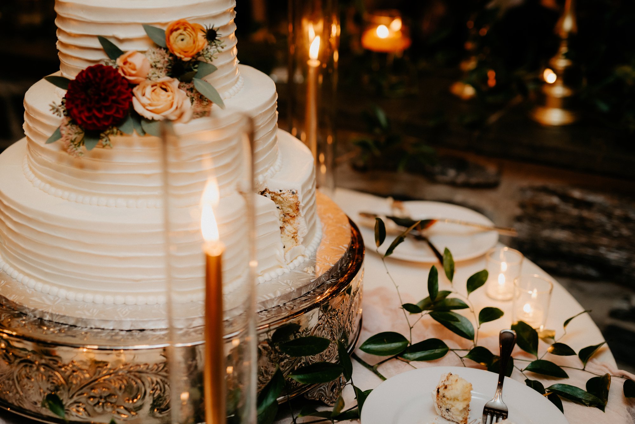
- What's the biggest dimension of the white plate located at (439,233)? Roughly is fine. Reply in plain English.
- Best guess, 201 mm.
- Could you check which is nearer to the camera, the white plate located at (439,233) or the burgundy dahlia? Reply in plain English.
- The burgundy dahlia.
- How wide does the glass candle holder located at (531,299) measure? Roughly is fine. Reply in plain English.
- About 46 mm, judging by the image.
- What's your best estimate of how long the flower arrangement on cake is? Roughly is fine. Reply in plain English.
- It's about 198 mm long.
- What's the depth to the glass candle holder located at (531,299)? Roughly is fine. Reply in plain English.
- Around 1083 mm.
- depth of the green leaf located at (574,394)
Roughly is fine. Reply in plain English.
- Roughly 945 mm from the viewpoint.
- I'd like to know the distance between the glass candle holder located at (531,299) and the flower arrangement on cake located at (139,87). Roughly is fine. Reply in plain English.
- The distance is about 556 mm.
